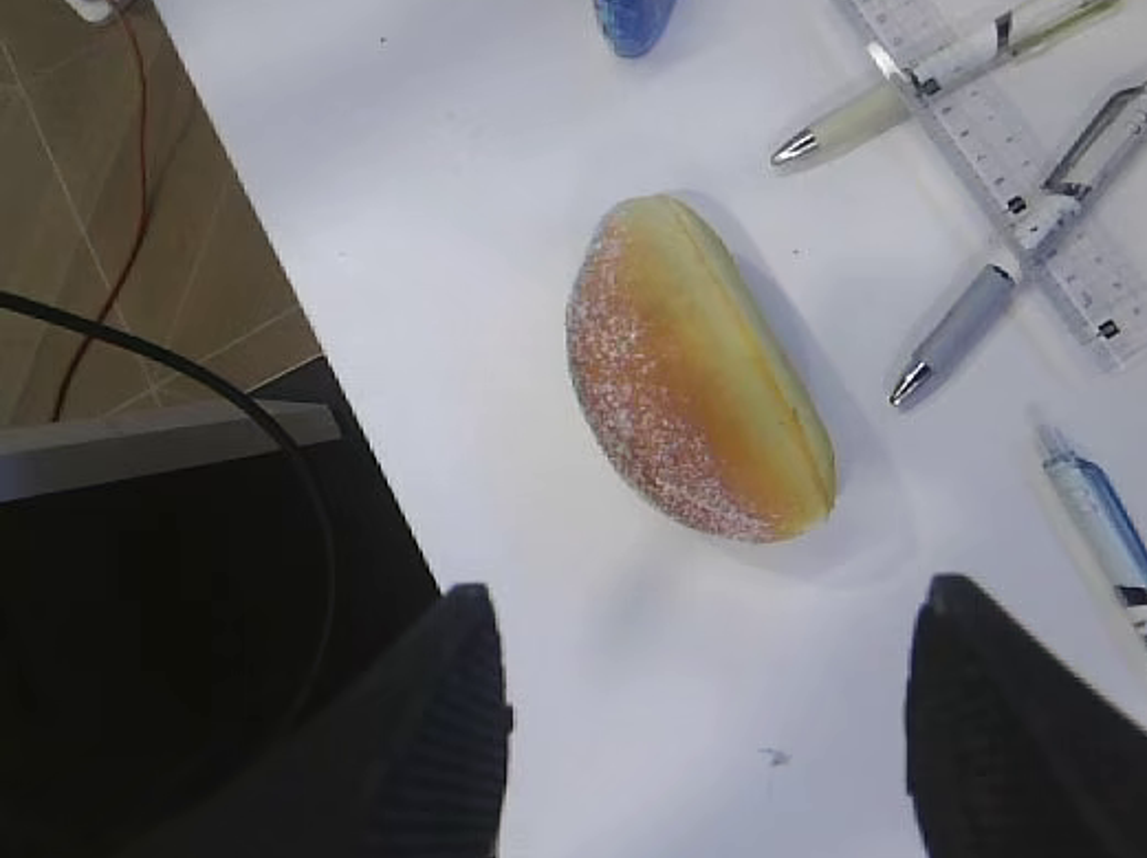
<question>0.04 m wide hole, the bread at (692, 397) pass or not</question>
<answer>No.</answer>
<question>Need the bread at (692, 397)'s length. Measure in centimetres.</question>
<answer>10.6</answer>
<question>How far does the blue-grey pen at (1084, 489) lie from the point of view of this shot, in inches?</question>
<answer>13.2</answer>
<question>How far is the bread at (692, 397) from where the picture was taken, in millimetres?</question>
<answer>302</answer>
